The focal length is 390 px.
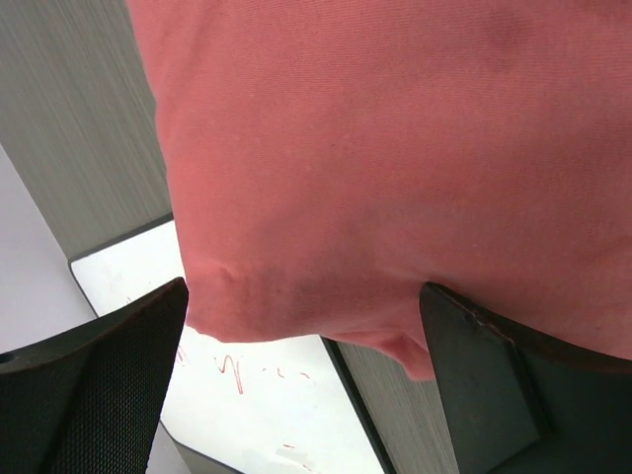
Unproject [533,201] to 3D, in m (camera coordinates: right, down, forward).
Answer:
(0.060, -0.010, 0.107)

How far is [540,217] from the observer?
10.8cm

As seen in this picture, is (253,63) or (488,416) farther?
(253,63)

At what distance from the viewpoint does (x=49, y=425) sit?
69 millimetres

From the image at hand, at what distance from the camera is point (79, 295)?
520 mm

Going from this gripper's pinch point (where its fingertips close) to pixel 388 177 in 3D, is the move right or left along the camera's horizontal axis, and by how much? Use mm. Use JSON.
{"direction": "right", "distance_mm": 27}

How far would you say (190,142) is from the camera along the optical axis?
0.169m

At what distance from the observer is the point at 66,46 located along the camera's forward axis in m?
0.278

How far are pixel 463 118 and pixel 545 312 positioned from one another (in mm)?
65

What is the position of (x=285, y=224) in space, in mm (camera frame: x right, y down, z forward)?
(-12, -6, 153)

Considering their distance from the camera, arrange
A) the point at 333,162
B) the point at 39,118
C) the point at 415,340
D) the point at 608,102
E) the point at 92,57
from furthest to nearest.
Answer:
the point at 39,118
the point at 92,57
the point at 415,340
the point at 333,162
the point at 608,102

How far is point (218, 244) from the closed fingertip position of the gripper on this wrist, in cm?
5.1

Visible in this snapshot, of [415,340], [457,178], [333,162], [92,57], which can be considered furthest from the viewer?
[92,57]

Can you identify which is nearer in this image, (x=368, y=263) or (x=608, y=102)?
(x=608, y=102)

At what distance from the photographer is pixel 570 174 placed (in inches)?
3.97

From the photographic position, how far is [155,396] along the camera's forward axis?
0.381ft

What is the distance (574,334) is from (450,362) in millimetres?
38

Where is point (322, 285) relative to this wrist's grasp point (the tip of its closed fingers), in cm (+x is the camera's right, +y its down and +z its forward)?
(0.6, 0.1, 0.8)

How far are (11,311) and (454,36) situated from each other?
1.841ft

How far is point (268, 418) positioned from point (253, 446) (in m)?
0.074

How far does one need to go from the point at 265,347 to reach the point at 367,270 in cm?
16.1

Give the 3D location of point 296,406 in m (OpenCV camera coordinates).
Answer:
(-0.015, 0.126, 0.292)

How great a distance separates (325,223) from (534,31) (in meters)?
0.085

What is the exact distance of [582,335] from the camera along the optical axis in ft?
0.380

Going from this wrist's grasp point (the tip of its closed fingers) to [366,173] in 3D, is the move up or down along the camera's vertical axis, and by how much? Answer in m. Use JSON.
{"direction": "up", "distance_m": 0.040}

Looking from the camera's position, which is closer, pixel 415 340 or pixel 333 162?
pixel 333 162

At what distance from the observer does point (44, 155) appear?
39.5 cm
